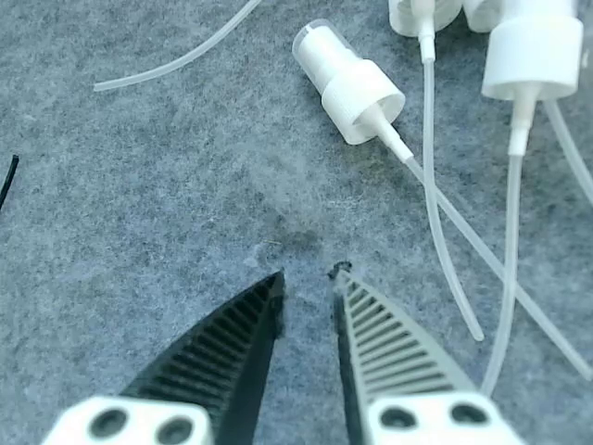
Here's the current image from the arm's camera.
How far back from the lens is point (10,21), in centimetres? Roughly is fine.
Estimated at 19 centimetres.
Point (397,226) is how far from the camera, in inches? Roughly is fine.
It's roughly 5 inches from the lens.
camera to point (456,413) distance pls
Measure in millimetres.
79 millimetres or so.
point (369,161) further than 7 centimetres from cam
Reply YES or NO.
YES.
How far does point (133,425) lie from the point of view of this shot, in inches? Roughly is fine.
Its depth is about 3 inches.
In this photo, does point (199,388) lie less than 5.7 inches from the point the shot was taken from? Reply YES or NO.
YES.
